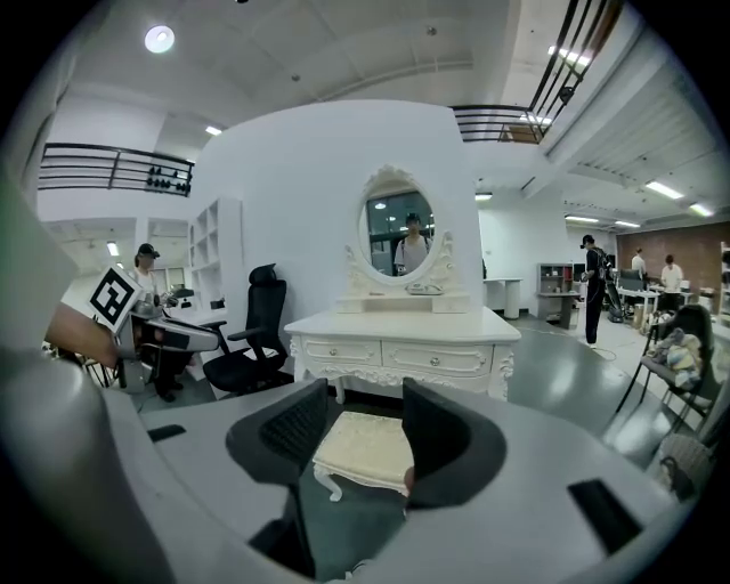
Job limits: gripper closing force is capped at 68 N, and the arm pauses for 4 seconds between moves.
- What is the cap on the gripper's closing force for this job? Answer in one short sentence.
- The gripper's closing force is capped at 68 N.
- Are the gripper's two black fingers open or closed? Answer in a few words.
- They are open.
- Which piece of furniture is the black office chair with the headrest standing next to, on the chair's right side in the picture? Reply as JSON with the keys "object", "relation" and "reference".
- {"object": "black office chair", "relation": "next to", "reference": "white dressing table"}
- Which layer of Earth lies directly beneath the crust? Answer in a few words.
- The mantle
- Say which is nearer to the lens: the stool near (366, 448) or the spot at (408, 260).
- In this photo, of the stool near (366, 448) and the spot at (408, 260), the one closer to the camera is the stool near (366, 448).
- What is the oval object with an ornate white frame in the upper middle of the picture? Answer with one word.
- Mirror
